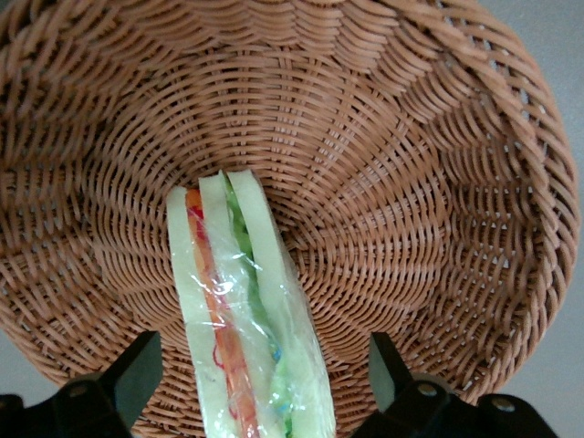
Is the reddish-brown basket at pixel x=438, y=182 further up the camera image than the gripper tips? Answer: Yes.
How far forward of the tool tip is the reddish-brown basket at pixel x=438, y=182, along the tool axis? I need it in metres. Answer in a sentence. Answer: Measured along the approach axis, the fingertips are short of the reddish-brown basket at pixel x=438, y=182 by 0.036 metres.
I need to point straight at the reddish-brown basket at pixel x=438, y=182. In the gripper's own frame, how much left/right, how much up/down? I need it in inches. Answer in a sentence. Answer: Aligning the claw with the reddish-brown basket at pixel x=438, y=182 in the gripper's own frame takes 3.5 inches to the right and 2.7 inches up.
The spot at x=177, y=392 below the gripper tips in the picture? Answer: Yes.
